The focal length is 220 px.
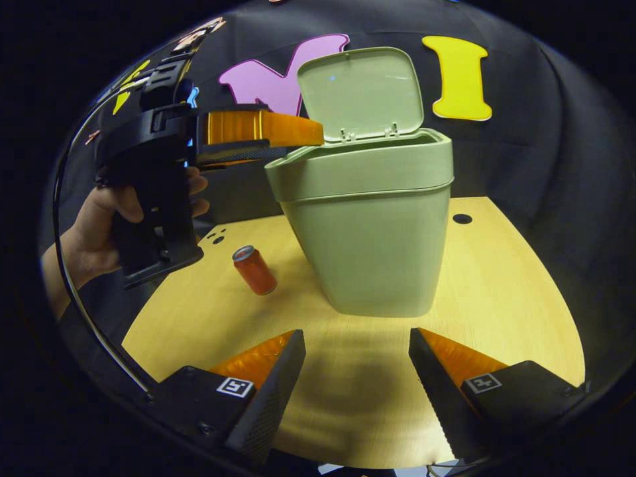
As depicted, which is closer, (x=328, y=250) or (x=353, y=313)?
(x=328, y=250)

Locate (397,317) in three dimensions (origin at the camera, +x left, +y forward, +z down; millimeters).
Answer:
(-119, 293, 139)

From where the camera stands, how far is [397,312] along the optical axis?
0.937 ft

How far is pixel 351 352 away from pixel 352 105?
44.4cm

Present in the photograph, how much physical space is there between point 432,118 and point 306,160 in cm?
42.1

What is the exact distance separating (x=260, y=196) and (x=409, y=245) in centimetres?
62.1

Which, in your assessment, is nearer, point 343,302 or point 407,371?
point 407,371

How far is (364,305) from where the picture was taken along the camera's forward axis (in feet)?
0.984

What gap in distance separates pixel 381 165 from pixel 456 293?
274 mm

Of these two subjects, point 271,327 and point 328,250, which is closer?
point 328,250

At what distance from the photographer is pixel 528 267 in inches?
9.74

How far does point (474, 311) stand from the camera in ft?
0.800

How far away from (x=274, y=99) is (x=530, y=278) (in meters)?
0.721

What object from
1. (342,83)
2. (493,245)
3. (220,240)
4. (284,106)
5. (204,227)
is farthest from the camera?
(204,227)

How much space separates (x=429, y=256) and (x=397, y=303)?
0.103m

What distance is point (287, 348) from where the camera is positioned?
0.390 ft

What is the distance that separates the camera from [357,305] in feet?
1.004

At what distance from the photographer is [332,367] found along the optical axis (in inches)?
10.28

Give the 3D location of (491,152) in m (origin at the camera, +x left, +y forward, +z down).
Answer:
(-0.453, 0.387, -0.276)

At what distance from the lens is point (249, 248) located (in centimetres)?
43.2

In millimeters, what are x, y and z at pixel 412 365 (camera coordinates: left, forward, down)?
(-120, 220, 197)

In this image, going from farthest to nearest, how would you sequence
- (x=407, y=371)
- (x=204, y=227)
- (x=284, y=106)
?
(x=204, y=227)
(x=284, y=106)
(x=407, y=371)

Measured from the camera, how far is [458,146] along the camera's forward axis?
0.417 metres
